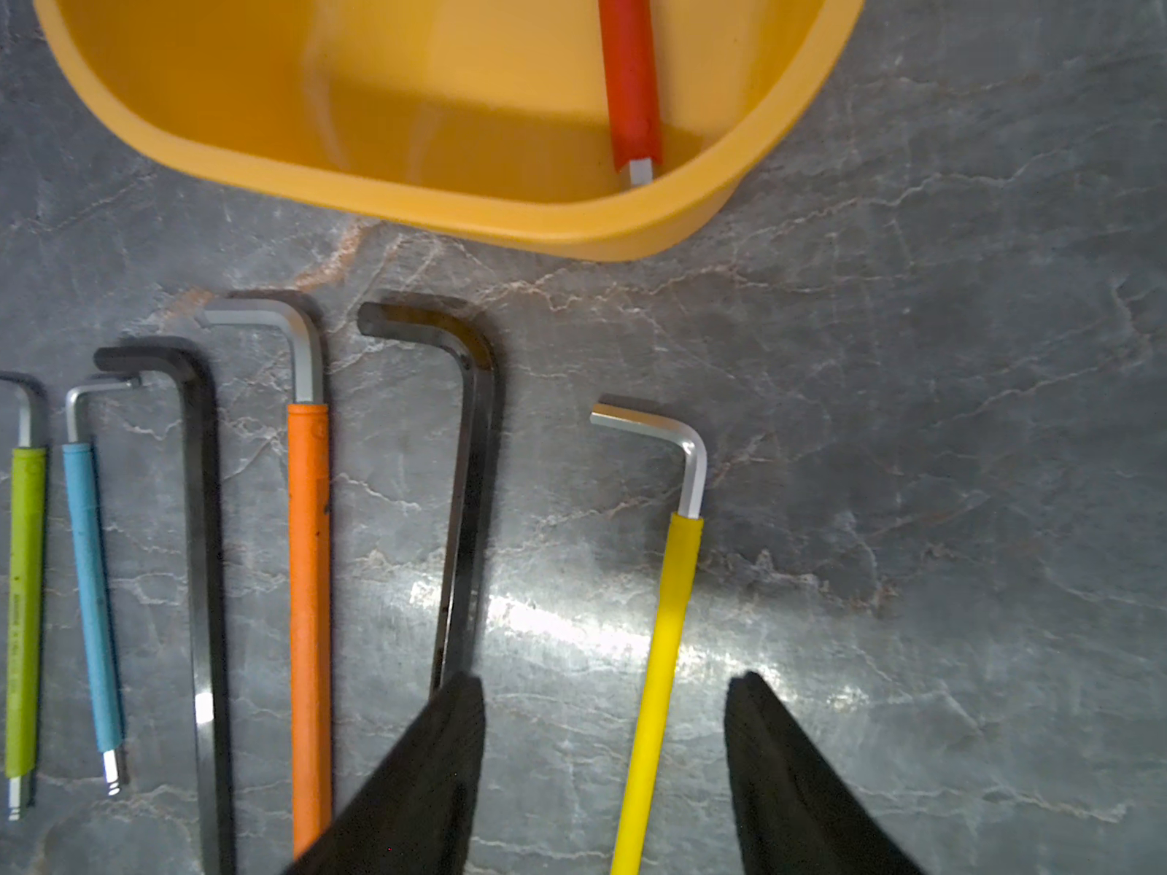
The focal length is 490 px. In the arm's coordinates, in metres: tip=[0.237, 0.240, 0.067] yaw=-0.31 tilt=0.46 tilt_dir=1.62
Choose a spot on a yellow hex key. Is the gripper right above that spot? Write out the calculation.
Yellow hex key: at (661, 643)
Going straight down, the gripper lands at: (629, 597)
Gap right in the image: about 0.010 m
Gap up in the image: about -0.009 m
Image right, in the arm's axes = (cos(yaw), sin(yaw)) = (cos(-0.31), sin(-0.31)) = (0.952, -0.305)
Image up, in the arm's axes = (-sin(yaw), cos(yaw)) = (0.305, 0.952)
Move = gap right * image right + gap up * image up = 0.010 * (0.952, -0.305) + (-0.009) * (0.305, 0.952) = (0.007, -0.012) m
Target = tip + move = (0.237, 0.240) + (0.007, -0.012) = (0.244, 0.228) m
Length of the move = sqrt(0.007^2 + (-0.012)^2) = 0.014 m
Lined up (within 0.02 m)? 0.014 < 0.02, so yes
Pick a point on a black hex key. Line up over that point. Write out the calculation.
Black hex key: at (472, 493)
Going straight down, the gripper lands at: (629, 597)
Gap right in the image: about -0.047 m
Gap up in the image: about 0.030 m
Image right, in the arm's axes = (cos(yaw), sin(yaw)) = (cos(-0.31), sin(-0.31)) = (0.952, -0.305)
Image up, in the arm's axes = (-sin(yaw), cos(yaw)) = (0.305, 0.952)
Move = gap right * image right + gap up * image up = -0.047 * (0.952, -0.305) + 0.030 * (0.305, 0.952) = (-0.036, 0.043) m
Target = tip + move = (0.237, 0.240) + (-0.036, 0.043) = (0.201, 0.283) m
Length of the move = sqrt((-0.036)^2 + 0.043^2) = 0.056 m
Lined up before the move (within 0.02 m)? 0.056 >= 0.02, so no
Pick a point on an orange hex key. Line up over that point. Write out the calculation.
Orange hex key: at (309, 569)
Going straight down, the gripper lands at: (629, 597)
Gap right in the image: about -0.103 m
Gap up in the image: about 0.005 m
Image right, in the arm's axes = (cos(yaw), sin(yaw)) = (cos(-0.31), sin(-0.31)) = (0.952, -0.305)
Image up, in the arm's axes = (-sin(yaw), cos(yaw)) = (0.305, 0.952)
Move = gap right * image right + gap up * image up = -0.103 * (0.952, -0.305) + 0.005 * (0.305, 0.952) = (-0.097, 0.036) m
Target = tip + move = (0.237, 0.240) + (-0.097, 0.036) = (0.140, 0.276) m
Length of the move = sqrt((-0.097)^2 + 0.036^2) = 0.103 m
Lined up before the move (within 0.02 m)? 0.103 >= 0.02, so no
